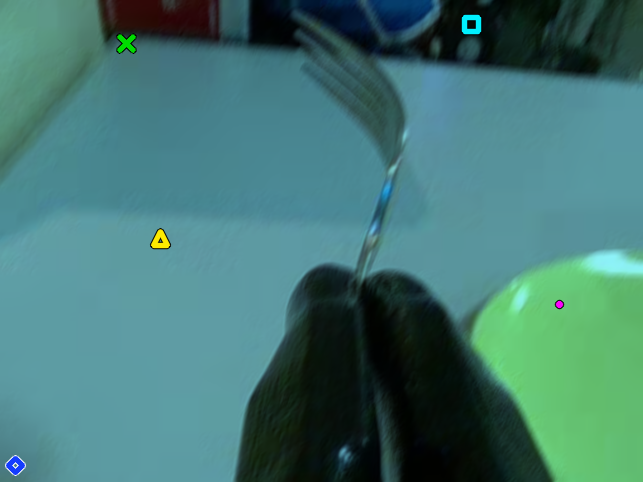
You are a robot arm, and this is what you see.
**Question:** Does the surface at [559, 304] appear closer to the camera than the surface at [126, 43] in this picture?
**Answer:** Yes.

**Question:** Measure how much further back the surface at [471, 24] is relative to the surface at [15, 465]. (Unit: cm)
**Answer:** How much farther the surface at [471, 24] is than the surface at [15, 465] from the camera: 75 cm.

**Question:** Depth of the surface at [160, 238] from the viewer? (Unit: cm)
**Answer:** Along the camera's viewing axis, the surface at [160, 238] is 30 cm out.

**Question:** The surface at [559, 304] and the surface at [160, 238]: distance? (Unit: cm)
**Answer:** As the crow flies, the surface at [559, 304] to the surface at [160, 238] is 23 cm.

